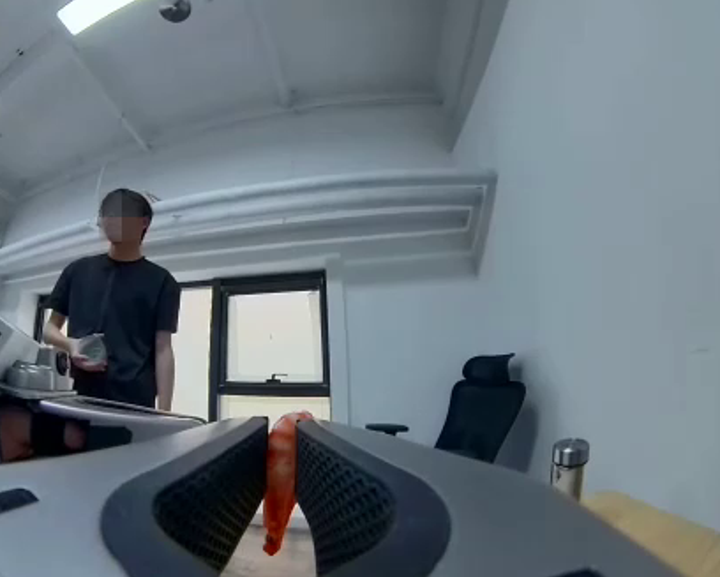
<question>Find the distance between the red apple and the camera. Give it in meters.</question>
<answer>I can't see the red apple here.</answer>
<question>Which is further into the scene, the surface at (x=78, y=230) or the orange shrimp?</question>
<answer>Of the surface at (x=78, y=230) and the orange shrimp, the one with the larger depth is the surface at (x=78, y=230).</answer>
